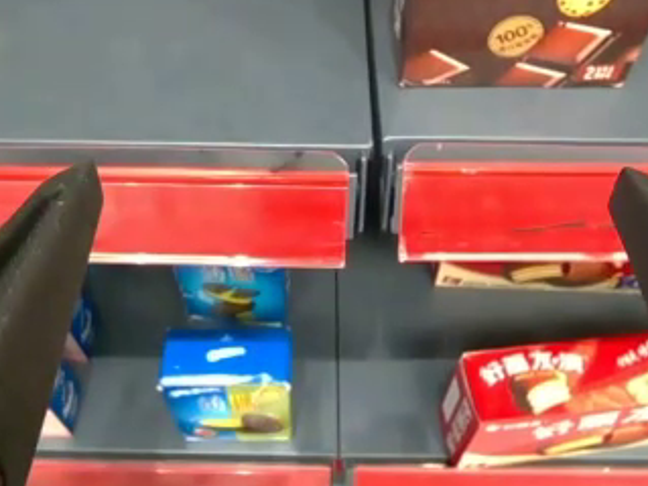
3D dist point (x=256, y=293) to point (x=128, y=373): 5 in
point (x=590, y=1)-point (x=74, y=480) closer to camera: point (x=590, y=1)
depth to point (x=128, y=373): 23 in
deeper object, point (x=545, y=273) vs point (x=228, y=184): point (x=545, y=273)
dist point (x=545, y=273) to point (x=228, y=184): 18 in
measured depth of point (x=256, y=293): 23 in
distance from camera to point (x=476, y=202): 10 in
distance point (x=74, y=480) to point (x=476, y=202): 18 in
